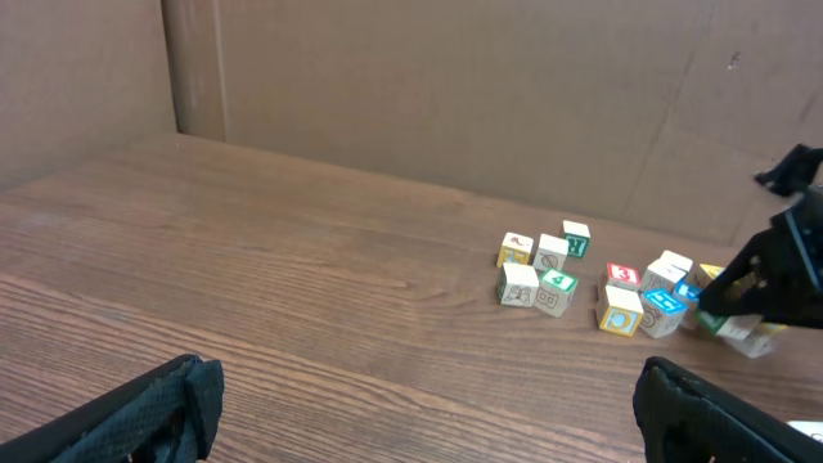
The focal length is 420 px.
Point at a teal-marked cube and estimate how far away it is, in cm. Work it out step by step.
Position in the image: (575, 233)
Edges: (571, 255), (578, 222)
Size in pixels = √((578 − 571)² + (255 − 222)²) = 34 px
True size ≈ 4.0 cm
Distance = focal length × true size ÷ size in pixels = 420 × 4.0 ÷ 34 = 49.4 cm
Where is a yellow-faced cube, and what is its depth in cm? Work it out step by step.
Position in the image: (619, 310)
Edges: (614, 332), (625, 289)
Size in pixels = √((625 − 614)² + (332 − 289)²) = 44 px
True size ≈ 4.1 cm
Distance = focal length × true size ÷ size in pixels = 420 × 4.1 ÷ 44 = 39.1 cm
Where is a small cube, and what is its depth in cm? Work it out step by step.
Position in the image: (518, 283)
Edges: (515, 305), (520, 264)
Size in pixels = √((520 − 515)² + (305 − 264)²) = 41 px
True size ≈ 3.9 cm
Distance = focal length × true size ÷ size in pixels = 420 × 3.9 ÷ 41 = 40.0 cm
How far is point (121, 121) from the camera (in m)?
0.642
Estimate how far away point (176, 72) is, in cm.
72.9
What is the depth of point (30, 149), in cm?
51.7
